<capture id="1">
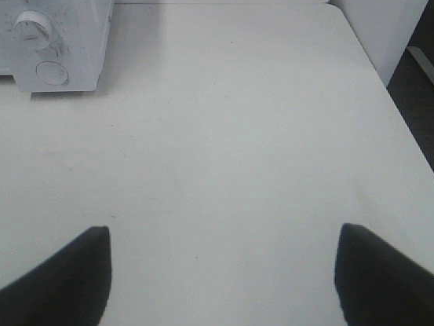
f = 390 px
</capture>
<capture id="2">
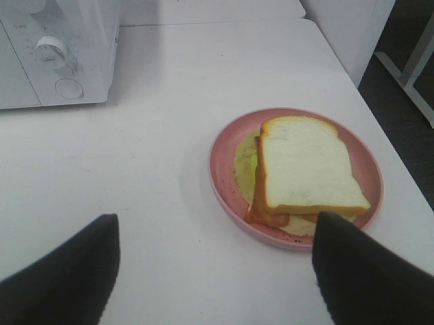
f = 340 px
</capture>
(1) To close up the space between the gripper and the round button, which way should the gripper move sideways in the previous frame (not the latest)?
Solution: left
